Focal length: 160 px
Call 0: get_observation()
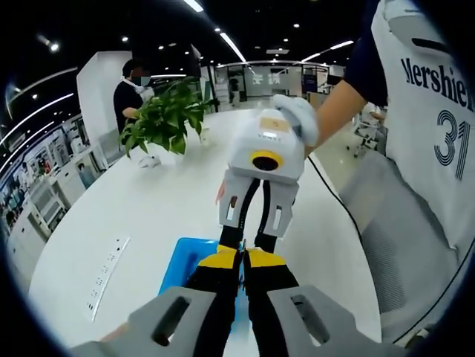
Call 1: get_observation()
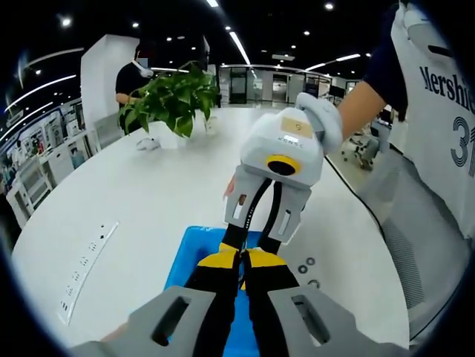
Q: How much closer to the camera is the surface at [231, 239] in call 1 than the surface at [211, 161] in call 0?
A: 486 mm
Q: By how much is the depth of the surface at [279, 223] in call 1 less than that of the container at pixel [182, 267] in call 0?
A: 99 mm
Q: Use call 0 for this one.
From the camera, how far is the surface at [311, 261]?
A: Approximately 249 mm
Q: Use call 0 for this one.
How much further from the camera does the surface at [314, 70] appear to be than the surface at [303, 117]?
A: Approximately 4410 mm
